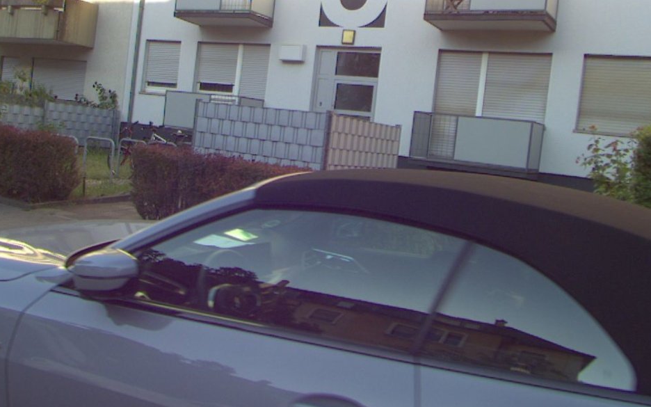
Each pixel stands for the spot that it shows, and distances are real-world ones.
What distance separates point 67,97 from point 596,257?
20188mm

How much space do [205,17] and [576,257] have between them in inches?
604

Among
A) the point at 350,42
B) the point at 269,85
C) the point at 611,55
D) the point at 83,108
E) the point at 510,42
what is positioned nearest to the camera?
the point at 611,55

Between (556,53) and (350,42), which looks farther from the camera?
(350,42)

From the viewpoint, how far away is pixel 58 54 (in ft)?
65.3

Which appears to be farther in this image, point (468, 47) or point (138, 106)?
point (138, 106)

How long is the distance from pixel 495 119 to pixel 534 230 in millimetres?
12633

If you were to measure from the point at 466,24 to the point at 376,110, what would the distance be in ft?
8.84

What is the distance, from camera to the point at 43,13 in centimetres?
1791

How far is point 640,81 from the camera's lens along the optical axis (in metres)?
12.8

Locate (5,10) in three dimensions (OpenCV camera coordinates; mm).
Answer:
(-10273, -5942, 21073)

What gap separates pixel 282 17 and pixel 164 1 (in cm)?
387

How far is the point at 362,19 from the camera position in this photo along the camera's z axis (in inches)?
599

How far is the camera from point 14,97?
18.5 metres

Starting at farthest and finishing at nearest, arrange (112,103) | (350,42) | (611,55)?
(112,103)
(350,42)
(611,55)

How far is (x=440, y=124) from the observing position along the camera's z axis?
573 inches

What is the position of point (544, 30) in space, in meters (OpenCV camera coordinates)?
(4.15, -3.19, 13.21)

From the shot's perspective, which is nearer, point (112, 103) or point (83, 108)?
point (83, 108)

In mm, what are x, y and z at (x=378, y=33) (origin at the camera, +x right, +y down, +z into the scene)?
(1139, -3620, 15017)

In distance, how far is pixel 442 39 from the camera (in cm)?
1434

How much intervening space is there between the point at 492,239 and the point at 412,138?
13.0m

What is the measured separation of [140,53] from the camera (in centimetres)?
1837

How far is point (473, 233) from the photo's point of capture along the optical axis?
1832 mm
